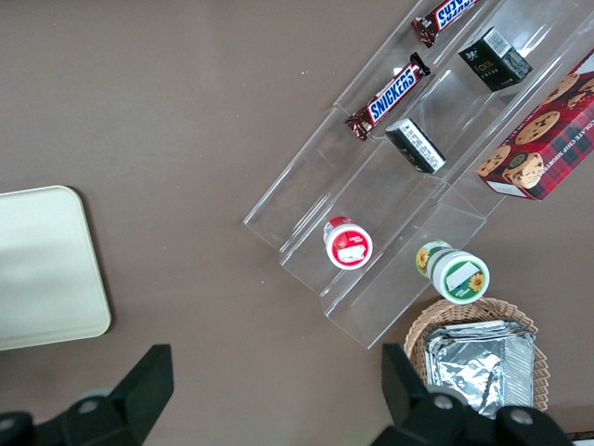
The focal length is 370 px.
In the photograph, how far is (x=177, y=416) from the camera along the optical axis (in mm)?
654

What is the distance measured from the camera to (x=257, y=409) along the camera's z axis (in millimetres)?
658

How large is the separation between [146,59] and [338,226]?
15.27 inches

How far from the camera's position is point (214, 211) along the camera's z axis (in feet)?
1.945

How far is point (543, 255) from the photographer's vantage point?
0.622m

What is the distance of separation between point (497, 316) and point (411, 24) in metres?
0.472

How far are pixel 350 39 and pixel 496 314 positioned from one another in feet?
1.602

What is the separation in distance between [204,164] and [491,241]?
0.484 metres

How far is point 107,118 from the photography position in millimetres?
562

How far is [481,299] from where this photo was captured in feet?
1.937

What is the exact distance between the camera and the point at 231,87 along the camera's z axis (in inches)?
21.98

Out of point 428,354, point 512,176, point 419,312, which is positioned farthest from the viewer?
point 419,312

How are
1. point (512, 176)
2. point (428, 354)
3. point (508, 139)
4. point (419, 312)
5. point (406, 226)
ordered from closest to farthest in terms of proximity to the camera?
point (512, 176), point (508, 139), point (406, 226), point (428, 354), point (419, 312)

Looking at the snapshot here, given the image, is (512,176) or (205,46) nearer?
(512,176)

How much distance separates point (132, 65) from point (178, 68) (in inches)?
2.66

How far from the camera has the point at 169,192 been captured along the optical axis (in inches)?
23.02

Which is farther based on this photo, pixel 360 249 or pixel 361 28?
pixel 361 28

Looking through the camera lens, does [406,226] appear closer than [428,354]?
Yes

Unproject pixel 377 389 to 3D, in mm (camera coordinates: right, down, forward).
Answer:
(137, 311, 679)

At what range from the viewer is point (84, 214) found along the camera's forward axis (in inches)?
23.03

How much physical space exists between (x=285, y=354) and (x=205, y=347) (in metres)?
0.138

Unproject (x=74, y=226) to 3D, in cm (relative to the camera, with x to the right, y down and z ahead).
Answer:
(-36.0, 0.9, 58.6)

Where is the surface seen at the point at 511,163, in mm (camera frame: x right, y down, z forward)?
(217, -58, 385)
